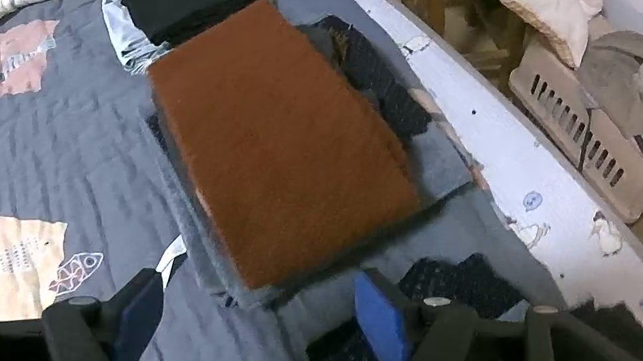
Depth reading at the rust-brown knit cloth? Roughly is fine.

464mm

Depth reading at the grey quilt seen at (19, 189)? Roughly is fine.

725mm

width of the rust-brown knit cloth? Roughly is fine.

183mm

